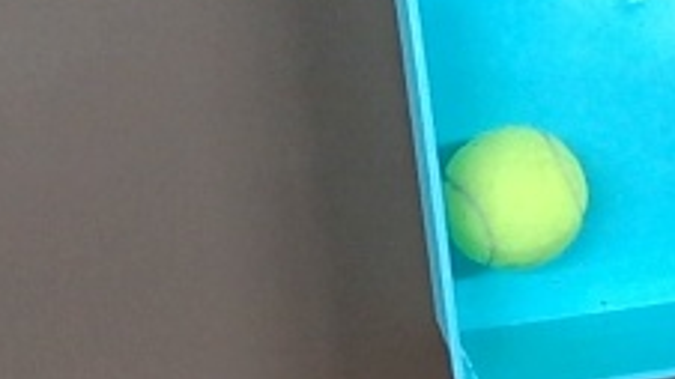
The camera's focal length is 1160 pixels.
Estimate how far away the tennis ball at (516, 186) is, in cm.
52.7
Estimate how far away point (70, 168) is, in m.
0.563
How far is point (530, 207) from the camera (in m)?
0.512
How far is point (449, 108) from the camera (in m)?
0.561
